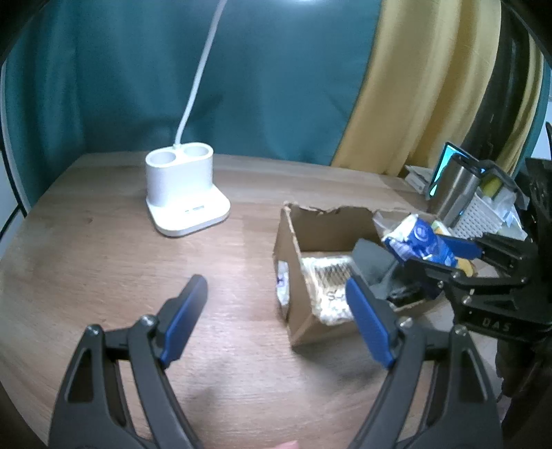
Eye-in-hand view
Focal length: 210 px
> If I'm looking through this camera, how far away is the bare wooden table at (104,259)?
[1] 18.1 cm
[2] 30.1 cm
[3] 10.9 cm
[1] 18.1 cm
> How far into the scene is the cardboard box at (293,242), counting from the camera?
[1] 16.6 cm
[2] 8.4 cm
[1] 16.6 cm
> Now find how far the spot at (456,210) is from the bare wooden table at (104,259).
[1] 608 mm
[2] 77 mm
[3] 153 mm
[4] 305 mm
[1] 608 mm
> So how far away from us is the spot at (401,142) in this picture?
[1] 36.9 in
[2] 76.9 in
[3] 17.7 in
[3] 17.7 in
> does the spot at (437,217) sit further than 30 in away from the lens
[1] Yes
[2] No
[2] No
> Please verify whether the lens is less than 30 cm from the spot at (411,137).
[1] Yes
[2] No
[2] No
